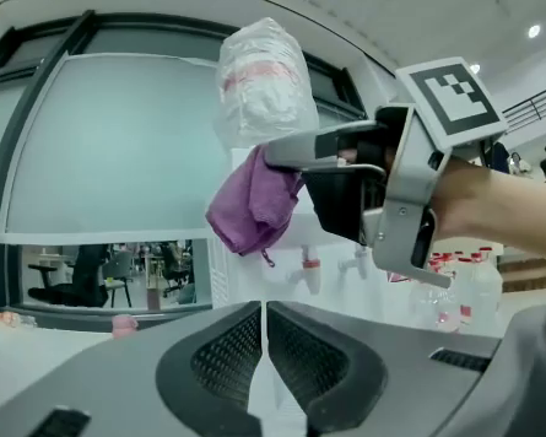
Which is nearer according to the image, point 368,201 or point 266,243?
point 368,201

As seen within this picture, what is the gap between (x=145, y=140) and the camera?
76.7cm

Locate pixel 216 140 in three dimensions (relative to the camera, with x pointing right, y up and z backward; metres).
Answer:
(-0.309, 0.432, -0.944)

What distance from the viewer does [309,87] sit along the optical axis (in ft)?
1.388

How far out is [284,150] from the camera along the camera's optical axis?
0.501 feet

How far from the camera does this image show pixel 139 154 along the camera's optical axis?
2.448 ft

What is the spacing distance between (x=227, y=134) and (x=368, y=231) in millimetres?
325

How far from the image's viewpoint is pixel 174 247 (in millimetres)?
819

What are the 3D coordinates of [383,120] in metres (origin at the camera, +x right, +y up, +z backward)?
(0.073, 0.063, -0.104)

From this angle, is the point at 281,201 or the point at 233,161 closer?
the point at 281,201

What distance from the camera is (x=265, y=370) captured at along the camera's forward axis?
0.194 meters

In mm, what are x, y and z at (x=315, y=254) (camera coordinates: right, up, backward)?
(55, -46, -234)

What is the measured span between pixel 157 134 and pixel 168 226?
0.488m

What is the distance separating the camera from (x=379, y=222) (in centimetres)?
11.2

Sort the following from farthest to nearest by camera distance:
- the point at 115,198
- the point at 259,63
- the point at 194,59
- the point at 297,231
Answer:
the point at 194,59
the point at 115,198
the point at 259,63
the point at 297,231

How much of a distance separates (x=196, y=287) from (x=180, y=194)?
46.9 centimetres

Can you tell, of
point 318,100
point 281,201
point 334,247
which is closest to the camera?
point 281,201

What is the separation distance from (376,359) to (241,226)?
144mm

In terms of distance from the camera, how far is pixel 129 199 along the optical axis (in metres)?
0.700

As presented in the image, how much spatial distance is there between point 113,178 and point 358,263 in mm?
990

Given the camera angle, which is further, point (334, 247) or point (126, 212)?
point (126, 212)

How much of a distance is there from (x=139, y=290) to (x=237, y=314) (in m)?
1.068

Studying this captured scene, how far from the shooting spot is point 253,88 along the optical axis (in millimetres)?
333
